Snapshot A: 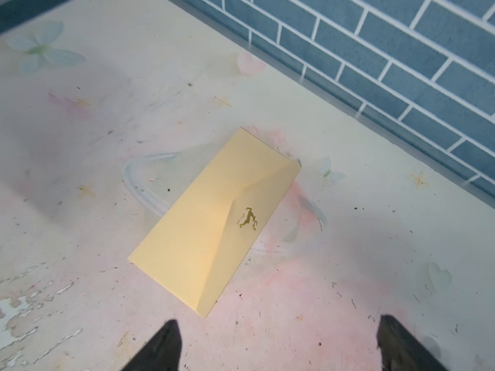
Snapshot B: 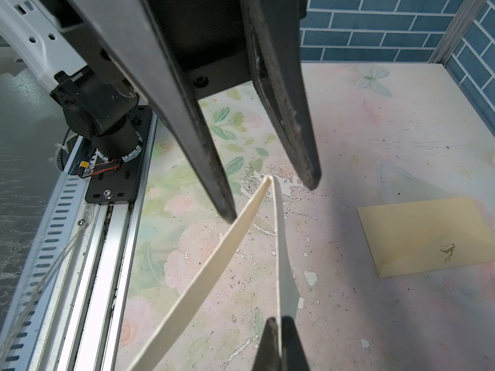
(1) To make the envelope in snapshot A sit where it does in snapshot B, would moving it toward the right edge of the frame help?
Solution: yes
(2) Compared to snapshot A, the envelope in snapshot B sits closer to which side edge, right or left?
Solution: right
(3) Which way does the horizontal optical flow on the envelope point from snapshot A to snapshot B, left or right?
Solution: right
